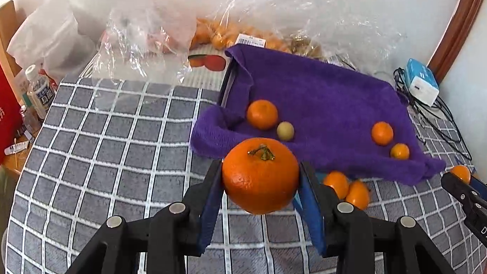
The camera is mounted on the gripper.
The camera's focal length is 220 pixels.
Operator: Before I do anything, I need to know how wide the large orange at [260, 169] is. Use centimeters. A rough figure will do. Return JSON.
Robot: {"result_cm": 4}
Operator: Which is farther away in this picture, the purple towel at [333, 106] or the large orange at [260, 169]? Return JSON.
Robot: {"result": "purple towel"}
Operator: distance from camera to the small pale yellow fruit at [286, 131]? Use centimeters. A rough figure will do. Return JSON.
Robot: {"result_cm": 28}
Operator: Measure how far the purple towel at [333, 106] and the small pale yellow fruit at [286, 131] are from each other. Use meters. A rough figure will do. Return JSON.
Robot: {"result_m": 0.13}
